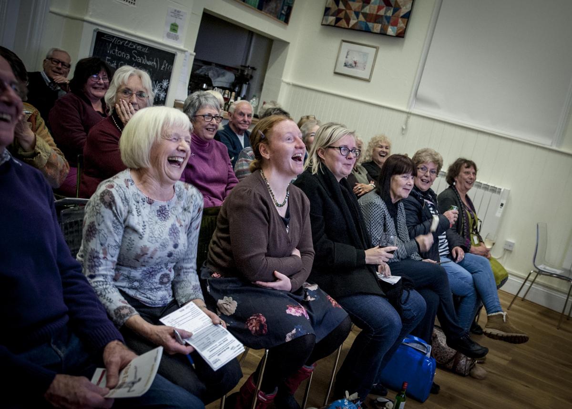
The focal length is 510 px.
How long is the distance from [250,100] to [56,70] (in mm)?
3396

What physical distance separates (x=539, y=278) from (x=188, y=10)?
4.70 m

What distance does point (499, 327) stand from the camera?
3459 millimetres

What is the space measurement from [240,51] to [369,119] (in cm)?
203

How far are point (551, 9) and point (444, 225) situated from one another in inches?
142

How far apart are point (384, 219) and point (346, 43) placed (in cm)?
454

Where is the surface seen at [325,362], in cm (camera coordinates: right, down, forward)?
(24, 94, 304)

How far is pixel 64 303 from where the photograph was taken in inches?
51.4

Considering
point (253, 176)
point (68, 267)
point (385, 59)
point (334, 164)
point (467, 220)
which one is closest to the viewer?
point (68, 267)

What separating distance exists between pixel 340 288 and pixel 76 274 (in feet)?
4.44

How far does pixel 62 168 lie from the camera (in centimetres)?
217

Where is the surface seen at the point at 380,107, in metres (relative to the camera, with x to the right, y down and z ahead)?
(1.20, -1.25, 6.55)

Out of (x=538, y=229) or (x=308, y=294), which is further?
(x=538, y=229)

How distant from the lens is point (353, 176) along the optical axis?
3.90m

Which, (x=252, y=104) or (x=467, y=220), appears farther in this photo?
(x=252, y=104)

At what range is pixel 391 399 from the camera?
2.69 meters

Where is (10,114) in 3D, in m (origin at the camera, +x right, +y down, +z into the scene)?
(-0.58, -0.19, 1.08)

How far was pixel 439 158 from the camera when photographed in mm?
3768

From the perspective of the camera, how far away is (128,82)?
111 inches

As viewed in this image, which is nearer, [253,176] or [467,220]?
[253,176]

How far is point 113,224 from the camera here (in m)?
1.50

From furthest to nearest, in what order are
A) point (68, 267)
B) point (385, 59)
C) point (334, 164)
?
point (385, 59) → point (334, 164) → point (68, 267)

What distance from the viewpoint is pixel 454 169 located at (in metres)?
4.22
